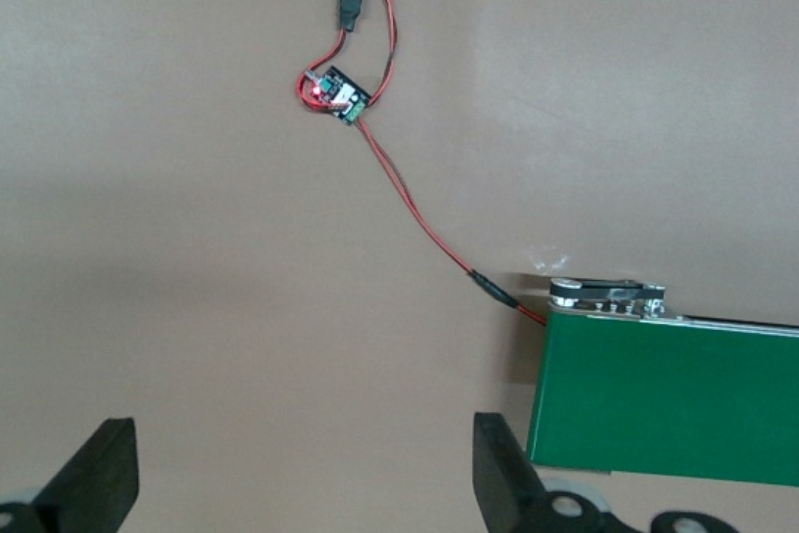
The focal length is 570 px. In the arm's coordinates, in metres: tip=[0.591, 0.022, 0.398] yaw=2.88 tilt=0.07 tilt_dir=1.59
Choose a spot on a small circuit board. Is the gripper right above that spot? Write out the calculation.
Small circuit board: pixel (340, 96)
Spot straight below the gripper: (326, 213)
Offset right in the image ~ 0.016 m
Offset up in the image ~ 0.113 m
Image right, in the arm's axes = (cos(yaw), sin(yaw)) = (cos(2.88), sin(2.88)) = (-0.966, 0.259)
Image up, in the arm's axes = (-sin(yaw), cos(yaw)) = (-0.259, -0.966)
Move = offset right * image right + offset up * image up = 0.016 * (-0.966, 0.259) + 0.113 * (-0.259, -0.966) = (-0.045, -0.105) m
New position = tip + move = (0.591, 0.022) + (-0.045, -0.105) = (0.546, -0.083) m
Length of the move = sqrt((-0.045)**2 + (-0.105)**2) = 0.114 m
Lined up (within 0.02 m)? 0.114 >= 0.02, so no
